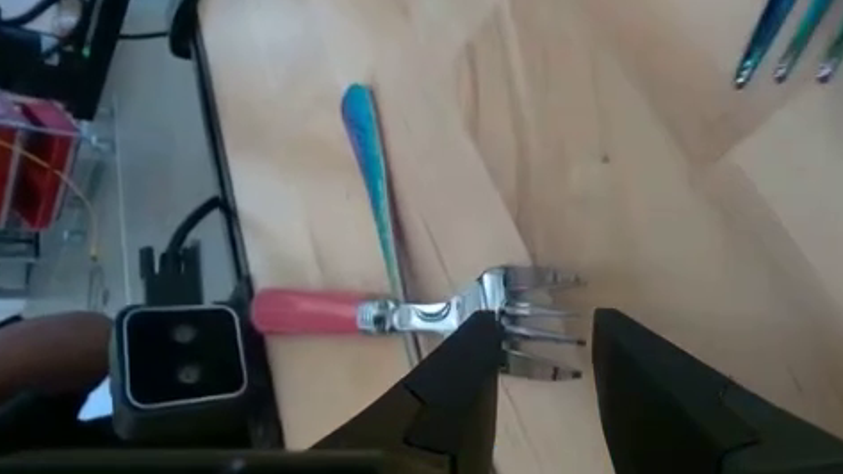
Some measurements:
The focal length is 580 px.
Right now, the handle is 13.8cm from the gripper tips.
